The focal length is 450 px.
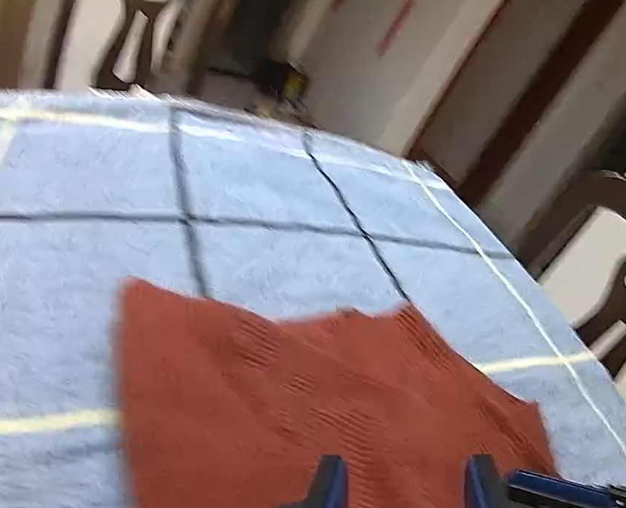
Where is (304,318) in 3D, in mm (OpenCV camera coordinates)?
(-6, 41, 286)

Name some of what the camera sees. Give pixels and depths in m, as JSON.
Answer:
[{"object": "sweater", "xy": [277, 417], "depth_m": 0.208}]

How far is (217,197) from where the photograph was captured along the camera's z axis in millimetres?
366

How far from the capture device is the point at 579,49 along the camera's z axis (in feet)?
7.881

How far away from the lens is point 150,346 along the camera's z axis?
0.212 m

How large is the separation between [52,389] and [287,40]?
3572mm

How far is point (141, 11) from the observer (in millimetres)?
866

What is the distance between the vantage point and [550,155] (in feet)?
8.716

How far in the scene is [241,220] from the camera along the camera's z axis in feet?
1.158

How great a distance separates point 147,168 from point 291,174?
14.6 centimetres

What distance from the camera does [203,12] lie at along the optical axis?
283.9 cm

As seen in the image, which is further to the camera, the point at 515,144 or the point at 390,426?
the point at 515,144

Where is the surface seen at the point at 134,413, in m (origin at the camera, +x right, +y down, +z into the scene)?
(-0.082, 0.066, 0.184)

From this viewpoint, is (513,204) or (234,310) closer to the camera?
(234,310)

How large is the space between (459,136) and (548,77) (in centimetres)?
74.6

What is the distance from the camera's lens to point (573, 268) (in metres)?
1.417

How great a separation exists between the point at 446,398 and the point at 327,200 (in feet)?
0.766

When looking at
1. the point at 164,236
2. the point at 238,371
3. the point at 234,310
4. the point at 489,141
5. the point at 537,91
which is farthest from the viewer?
the point at 489,141
